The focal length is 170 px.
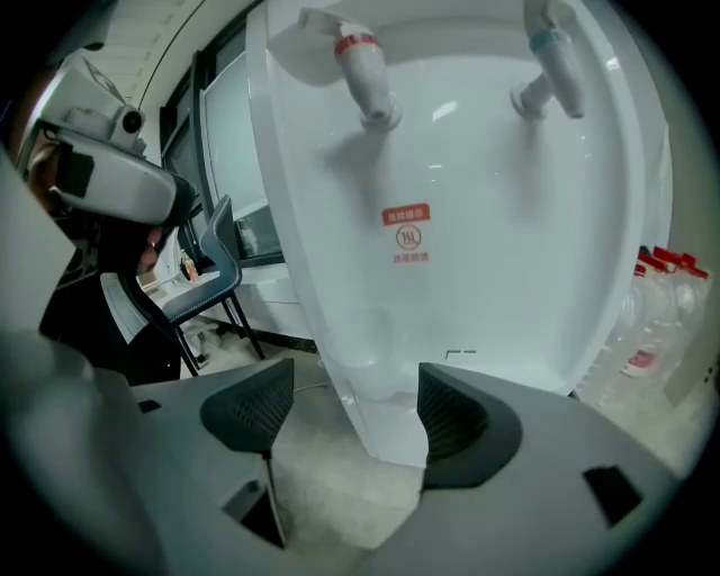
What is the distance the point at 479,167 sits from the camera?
83mm

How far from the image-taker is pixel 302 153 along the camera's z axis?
0.108 meters

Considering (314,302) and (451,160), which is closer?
(451,160)

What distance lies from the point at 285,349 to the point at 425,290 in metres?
0.915

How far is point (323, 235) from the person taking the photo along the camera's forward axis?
0.450 feet

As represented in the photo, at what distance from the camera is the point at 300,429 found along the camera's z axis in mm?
501

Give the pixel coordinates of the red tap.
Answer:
(366, 73)

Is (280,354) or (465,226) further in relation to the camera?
(280,354)

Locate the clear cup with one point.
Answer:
(366,356)

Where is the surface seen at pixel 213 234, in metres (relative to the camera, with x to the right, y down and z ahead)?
(-0.581, -0.199, 0.547)

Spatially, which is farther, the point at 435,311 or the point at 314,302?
the point at 314,302

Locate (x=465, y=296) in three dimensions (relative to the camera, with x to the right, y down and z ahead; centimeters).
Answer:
(8.7, 1.0, 12.5)

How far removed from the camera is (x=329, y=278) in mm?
151

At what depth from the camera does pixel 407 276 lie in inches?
5.29

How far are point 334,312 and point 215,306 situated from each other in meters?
1.264

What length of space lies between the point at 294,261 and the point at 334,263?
37mm

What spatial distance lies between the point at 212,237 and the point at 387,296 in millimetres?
805

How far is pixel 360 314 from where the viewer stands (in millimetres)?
161

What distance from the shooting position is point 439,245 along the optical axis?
0.382 ft
